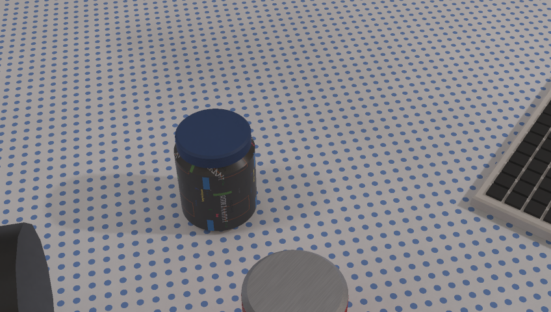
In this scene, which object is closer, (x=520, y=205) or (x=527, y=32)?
(x=520, y=205)

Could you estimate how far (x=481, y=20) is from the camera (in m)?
0.924

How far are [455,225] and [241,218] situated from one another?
20.5 cm

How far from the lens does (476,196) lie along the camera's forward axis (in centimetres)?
66.7

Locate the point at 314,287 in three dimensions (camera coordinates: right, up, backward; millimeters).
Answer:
(27, -90, -473)

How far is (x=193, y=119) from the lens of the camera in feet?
2.047

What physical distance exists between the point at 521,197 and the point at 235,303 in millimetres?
292

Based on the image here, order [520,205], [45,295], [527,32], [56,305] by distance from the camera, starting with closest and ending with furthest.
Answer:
1. [45,295]
2. [56,305]
3. [520,205]
4. [527,32]

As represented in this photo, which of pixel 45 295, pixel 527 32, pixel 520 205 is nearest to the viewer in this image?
pixel 45 295

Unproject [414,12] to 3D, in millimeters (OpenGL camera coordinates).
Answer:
(190, 195, -939)

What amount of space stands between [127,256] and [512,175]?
0.383 metres

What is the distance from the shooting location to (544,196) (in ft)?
2.173

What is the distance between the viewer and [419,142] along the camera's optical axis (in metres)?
0.746

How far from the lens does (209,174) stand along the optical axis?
0.598 meters

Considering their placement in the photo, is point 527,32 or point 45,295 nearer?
point 45,295

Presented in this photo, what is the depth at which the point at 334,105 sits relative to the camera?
793 mm

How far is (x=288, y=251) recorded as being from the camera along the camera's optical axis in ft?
1.629

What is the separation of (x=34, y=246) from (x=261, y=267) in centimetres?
15.3

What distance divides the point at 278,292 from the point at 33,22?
24.62 inches

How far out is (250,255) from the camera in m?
0.634

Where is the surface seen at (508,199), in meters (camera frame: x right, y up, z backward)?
(0.223, -0.042, -0.659)

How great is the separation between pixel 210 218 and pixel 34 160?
223mm
